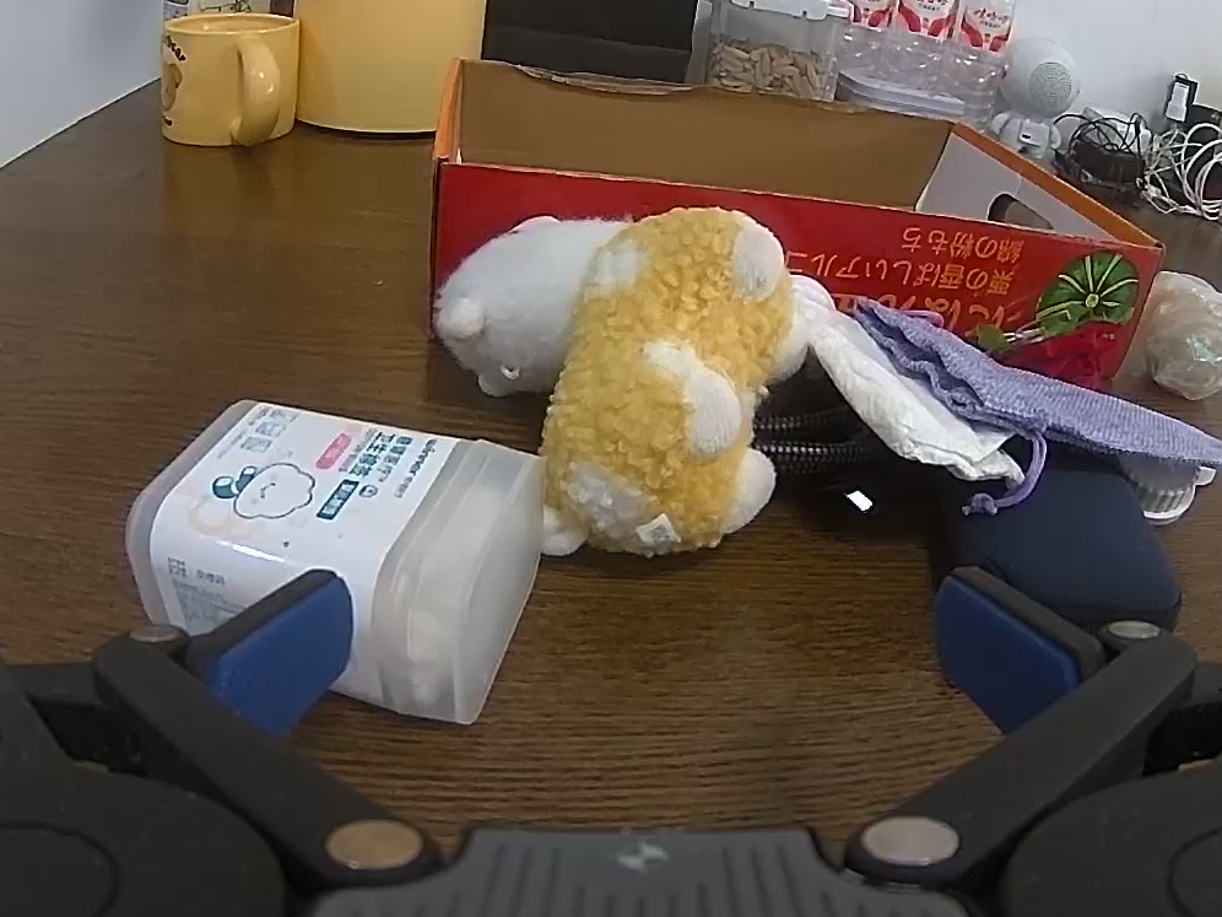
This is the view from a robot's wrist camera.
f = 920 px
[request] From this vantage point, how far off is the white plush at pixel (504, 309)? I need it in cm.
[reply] roughly 28.5 cm
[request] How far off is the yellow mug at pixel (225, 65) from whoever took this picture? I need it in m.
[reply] roughly 0.515 m
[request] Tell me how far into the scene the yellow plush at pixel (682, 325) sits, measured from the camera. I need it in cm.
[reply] roughly 24.0 cm
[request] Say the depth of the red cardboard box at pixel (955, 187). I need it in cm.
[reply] roughly 56.7 cm
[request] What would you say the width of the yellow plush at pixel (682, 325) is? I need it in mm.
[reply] roughly 50 mm
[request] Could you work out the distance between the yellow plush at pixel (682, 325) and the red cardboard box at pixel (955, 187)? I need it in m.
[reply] roughly 0.392 m
